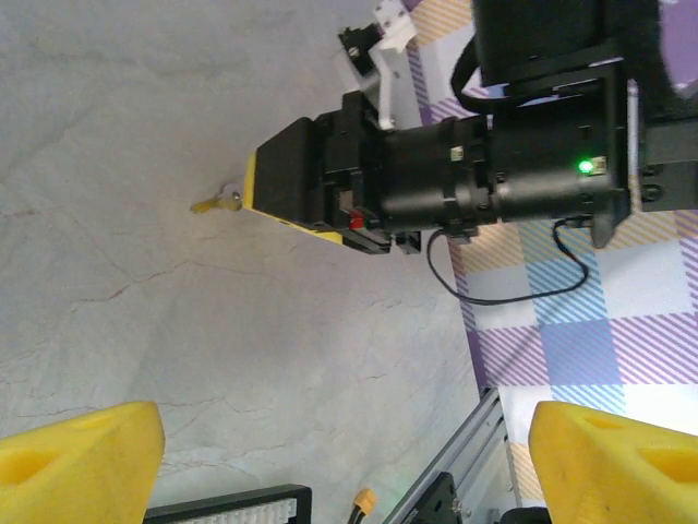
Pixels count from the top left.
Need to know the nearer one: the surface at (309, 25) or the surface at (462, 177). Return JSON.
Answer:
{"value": "surface at (462, 177)"}
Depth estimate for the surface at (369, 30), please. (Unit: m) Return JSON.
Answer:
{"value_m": 0.24}
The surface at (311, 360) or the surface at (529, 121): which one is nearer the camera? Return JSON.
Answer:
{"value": "surface at (529, 121)"}
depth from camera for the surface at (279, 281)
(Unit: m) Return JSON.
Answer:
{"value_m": 0.31}
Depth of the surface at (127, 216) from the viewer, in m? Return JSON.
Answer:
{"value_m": 0.23}
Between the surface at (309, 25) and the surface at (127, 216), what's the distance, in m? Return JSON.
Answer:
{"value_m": 0.28}
